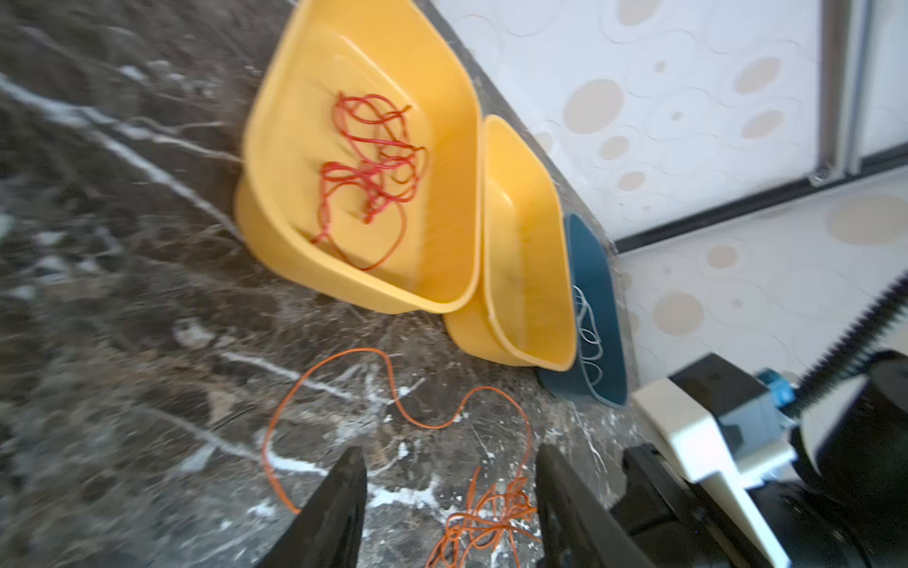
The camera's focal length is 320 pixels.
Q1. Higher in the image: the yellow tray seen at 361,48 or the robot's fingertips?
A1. the yellow tray seen at 361,48

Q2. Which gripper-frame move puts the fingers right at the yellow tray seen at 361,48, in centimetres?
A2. left: 7.6 cm, up: 13.7 cm and forward: 28.5 cm

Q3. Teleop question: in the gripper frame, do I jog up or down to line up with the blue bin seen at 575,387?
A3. down

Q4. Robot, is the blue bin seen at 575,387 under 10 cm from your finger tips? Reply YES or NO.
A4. NO

